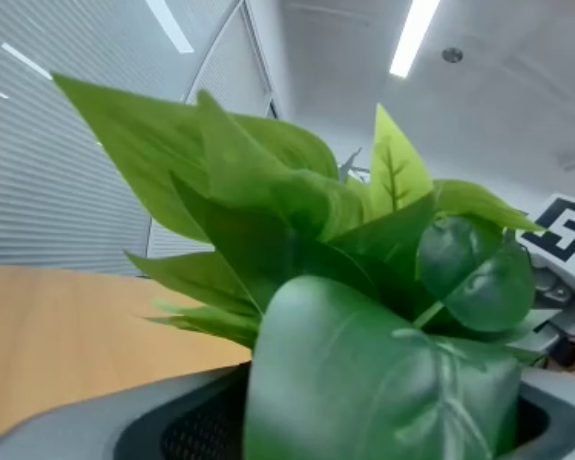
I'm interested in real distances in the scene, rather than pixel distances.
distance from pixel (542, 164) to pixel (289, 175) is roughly 436 cm
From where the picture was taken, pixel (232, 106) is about 173 cm away.
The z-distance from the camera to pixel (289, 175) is 12 cm.
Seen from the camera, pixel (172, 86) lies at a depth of 110 cm.
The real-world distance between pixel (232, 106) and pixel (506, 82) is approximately 285 cm.
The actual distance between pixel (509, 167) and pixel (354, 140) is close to 256 cm.
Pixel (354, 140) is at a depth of 322 cm.
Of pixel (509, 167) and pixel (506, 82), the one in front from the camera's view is pixel (506, 82).
